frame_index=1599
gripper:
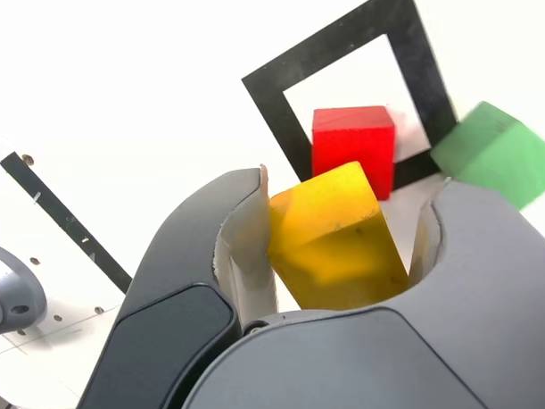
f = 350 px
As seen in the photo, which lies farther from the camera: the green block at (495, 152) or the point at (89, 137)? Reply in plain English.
The point at (89, 137) is farther.
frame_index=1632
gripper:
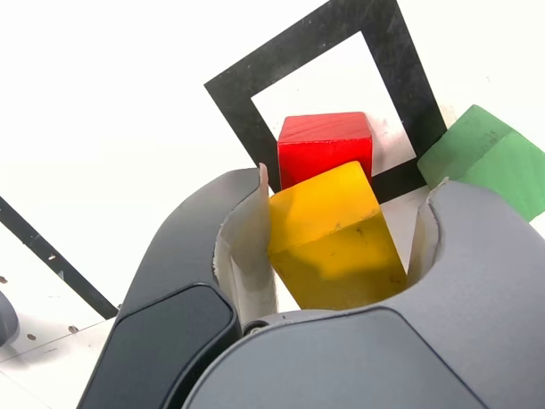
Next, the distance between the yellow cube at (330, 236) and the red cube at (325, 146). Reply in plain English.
Straight line: 50 millimeters.
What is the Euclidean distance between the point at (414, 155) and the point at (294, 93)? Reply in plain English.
Around 71 millimeters, point to point.
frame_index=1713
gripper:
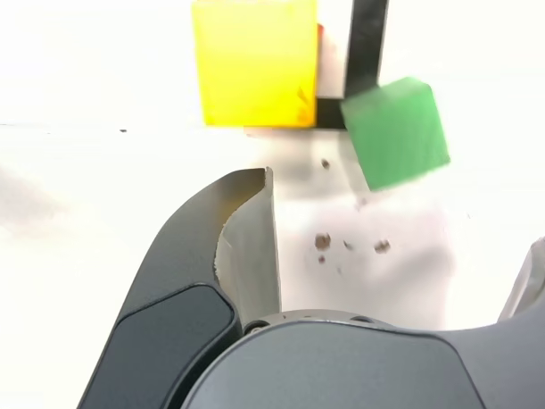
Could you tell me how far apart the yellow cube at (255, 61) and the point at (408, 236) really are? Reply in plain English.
I get 164 millimeters.
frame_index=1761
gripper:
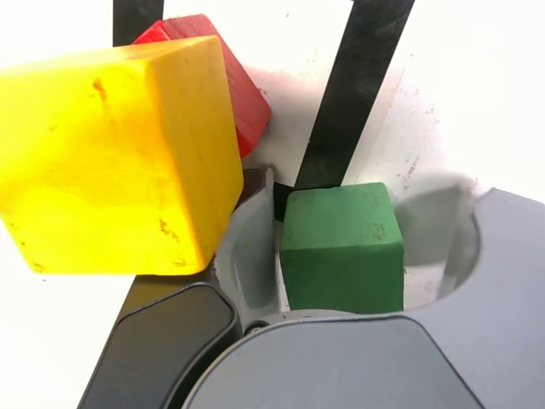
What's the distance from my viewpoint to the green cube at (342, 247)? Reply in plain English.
Its depth is about 110 millimeters.
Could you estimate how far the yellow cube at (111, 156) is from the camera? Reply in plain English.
Around 57 millimeters.
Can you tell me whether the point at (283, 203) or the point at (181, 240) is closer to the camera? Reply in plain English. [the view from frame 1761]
the point at (181, 240)
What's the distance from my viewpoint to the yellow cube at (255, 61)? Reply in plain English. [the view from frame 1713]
I'd say 114 millimeters.
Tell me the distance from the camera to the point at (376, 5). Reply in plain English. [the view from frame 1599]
That's 175 millimeters.
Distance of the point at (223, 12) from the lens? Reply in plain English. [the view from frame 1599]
Around 186 millimeters.
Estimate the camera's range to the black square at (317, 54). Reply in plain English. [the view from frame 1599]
Estimated at 190 millimeters.
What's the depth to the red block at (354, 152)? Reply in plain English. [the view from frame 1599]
Close to 172 millimeters.
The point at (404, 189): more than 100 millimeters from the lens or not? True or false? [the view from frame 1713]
true
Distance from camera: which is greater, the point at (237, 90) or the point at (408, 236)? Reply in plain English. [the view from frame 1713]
The point at (408, 236) is the more distant one.
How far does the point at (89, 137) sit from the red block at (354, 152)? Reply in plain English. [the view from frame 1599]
About 176 millimeters.
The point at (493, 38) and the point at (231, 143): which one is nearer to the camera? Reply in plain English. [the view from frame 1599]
The point at (493, 38) is nearer.
